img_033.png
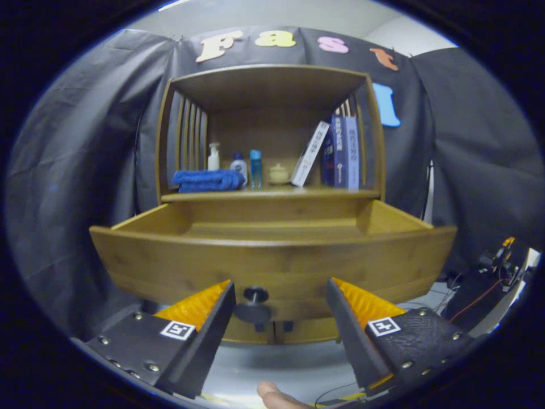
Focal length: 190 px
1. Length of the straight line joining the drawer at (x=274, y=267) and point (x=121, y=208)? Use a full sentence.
The 3D distance between the drawer at (x=274, y=267) and point (x=121, y=208) comes to 32.4 inches.
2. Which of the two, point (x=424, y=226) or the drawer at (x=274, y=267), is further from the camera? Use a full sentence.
Between point (x=424, y=226) and the drawer at (x=274, y=267), the more distant from the lens is point (x=424, y=226).
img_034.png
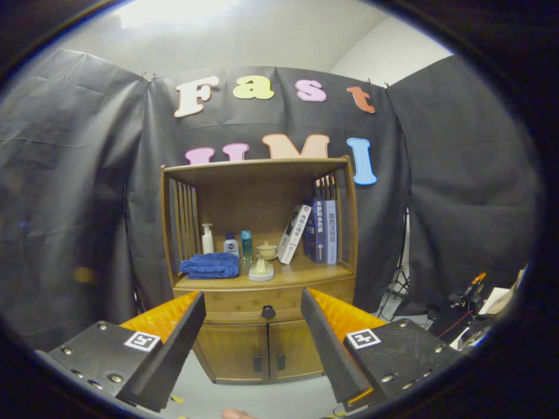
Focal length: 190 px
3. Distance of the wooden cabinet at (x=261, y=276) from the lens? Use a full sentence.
Relative to the camera, the wooden cabinet at (x=261, y=276) sits at a depth of 20.9 inches.
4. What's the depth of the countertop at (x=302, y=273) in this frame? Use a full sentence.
Looking through the camera, the countertop at (x=302, y=273) is about 23.3 inches away.
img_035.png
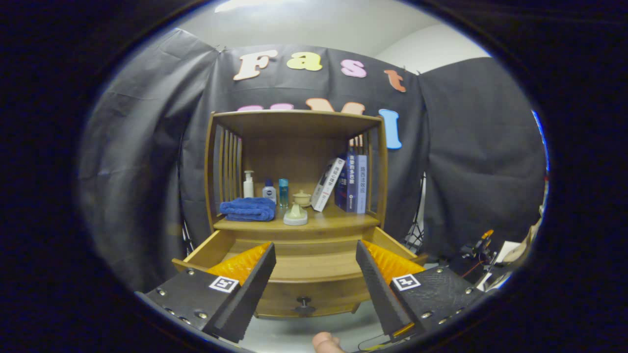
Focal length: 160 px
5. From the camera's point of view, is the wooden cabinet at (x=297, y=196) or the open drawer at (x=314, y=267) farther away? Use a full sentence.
Comparing how far the open drawer at (x=314, y=267) and the wooden cabinet at (x=297, y=196) are from the camera, the farther is the wooden cabinet.
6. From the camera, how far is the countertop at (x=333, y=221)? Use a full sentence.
By my estimate, the countertop at (x=333, y=221) is 20.5 inches from the camera.
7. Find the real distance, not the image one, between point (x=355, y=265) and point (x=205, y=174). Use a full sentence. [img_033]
The real-world distance between point (x=355, y=265) and point (x=205, y=174) is approximately 17.4 inches.
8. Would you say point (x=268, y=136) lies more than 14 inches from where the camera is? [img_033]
yes
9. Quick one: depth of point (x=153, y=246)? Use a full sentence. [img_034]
Relative to the camera, point (x=153, y=246) sits at a depth of 30.0 inches.
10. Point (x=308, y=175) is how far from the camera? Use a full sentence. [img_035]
The depth of point (x=308, y=175) is 31.8 inches.
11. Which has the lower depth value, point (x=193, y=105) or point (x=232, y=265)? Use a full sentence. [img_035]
Between point (x=193, y=105) and point (x=232, y=265), the one that comes first in depth is point (x=232, y=265).
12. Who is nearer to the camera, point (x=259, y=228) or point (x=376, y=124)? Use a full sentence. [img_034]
Point (x=259, y=228) and point (x=376, y=124) differ in depth, and the closer of them is point (x=259, y=228).
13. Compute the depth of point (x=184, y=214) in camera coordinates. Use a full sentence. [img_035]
The distance from the camera to point (x=184, y=214) is 25.2 inches.
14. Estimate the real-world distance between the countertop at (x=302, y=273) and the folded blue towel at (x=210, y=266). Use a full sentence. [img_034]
The estimated distance from the folded blue towel at (x=210, y=266) to the countertop at (x=302, y=273) is 11.5 inches.
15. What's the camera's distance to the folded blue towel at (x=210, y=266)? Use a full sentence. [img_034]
The folded blue towel at (x=210, y=266) has a depth from the camera of 21.2 inches.
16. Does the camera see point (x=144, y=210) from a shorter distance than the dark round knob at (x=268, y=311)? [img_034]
no
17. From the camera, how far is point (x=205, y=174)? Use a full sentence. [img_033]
Looking through the camera, point (x=205, y=174) is about 18.6 inches away.
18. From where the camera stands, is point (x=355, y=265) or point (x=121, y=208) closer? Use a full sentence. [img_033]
Of point (x=355, y=265) and point (x=121, y=208), the lower depth value goes to point (x=355, y=265).
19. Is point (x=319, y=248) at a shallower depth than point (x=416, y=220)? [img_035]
yes
